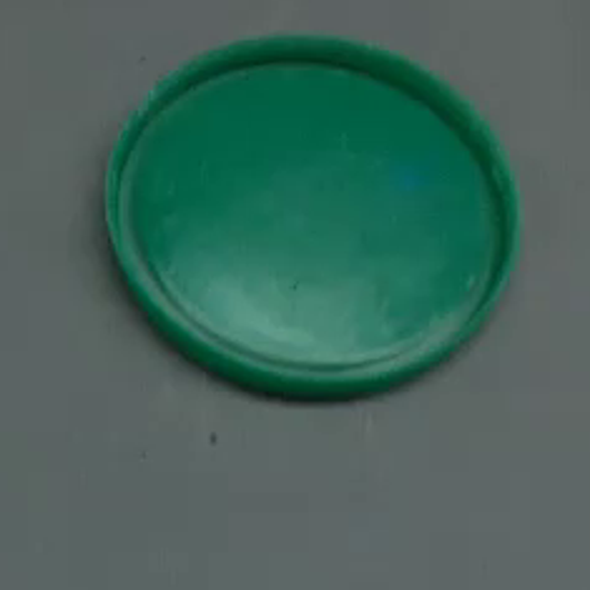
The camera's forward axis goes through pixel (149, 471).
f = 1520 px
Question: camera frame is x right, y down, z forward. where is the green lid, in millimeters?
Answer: (34, -56, 319)

